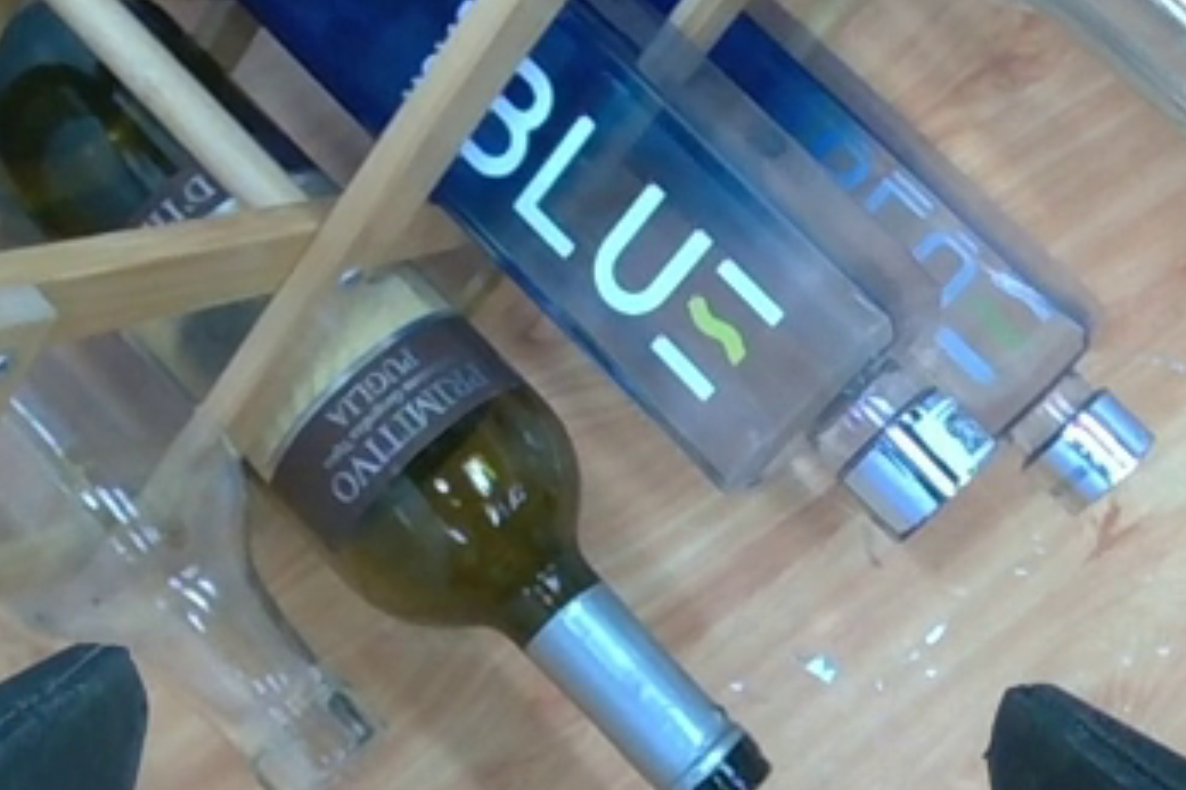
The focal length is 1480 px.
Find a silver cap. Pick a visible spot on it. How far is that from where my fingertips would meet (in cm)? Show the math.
Where the fingertips would meet: at (559, 692), depth ≈ 14.9 cm
Silver cap: at (927, 449), depth ≈ 34.2 cm
Ahead = object depth − fingertip depth = 34.2 − 14.9 = 19.3 cm
Right of the fingertips ≈ 8.4 cm
Down from the fingertips ≈ -3.2 cm
Total distance = √(ahead² + right² + down²) = √(19.3² + 8.4² + (-3.2)²) = 21.3 cm
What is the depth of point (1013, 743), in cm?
14.0
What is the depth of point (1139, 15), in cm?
29.7
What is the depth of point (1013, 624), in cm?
49.8
